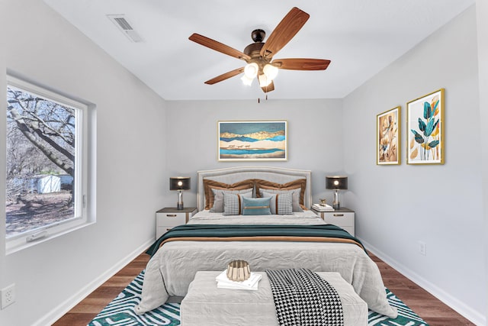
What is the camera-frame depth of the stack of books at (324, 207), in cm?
431.6
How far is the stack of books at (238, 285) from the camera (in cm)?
188.1
